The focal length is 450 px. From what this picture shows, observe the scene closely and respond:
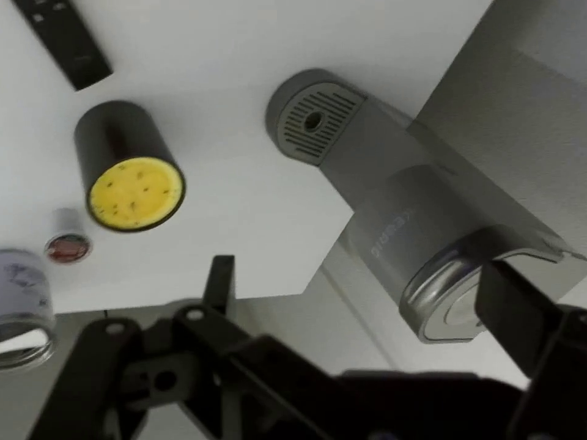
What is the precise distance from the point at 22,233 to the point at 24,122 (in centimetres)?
14.1

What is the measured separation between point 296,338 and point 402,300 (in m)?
0.83

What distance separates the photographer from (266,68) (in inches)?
19.51

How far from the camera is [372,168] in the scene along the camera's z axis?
0.53 metres

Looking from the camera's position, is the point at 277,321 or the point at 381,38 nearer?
the point at 381,38

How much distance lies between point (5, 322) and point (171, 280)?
255 mm

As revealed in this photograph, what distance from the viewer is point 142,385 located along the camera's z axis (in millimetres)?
110

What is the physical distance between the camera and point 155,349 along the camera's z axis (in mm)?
110

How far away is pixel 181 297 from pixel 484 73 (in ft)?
2.16

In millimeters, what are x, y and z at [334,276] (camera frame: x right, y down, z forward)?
(96, 135, 1072)

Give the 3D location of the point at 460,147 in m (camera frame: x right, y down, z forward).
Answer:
(0.310, -0.135, 0.850)

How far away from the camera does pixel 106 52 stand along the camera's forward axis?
16.05 inches

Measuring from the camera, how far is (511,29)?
79.1 centimetres

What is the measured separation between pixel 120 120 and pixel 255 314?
0.96 meters

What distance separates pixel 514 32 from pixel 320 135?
0.47 meters

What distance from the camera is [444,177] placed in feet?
1.31

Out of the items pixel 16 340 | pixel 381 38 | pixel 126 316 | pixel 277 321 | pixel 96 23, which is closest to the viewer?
pixel 96 23

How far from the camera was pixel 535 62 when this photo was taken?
76.0cm

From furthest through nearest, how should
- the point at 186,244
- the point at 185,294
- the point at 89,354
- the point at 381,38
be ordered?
the point at 185,294
the point at 186,244
the point at 381,38
the point at 89,354

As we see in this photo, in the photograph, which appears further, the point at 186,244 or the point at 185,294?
the point at 185,294

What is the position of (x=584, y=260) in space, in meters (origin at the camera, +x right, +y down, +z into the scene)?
(0.287, 0.040, 0.454)

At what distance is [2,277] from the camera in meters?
0.46

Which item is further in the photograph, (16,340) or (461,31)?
(461,31)
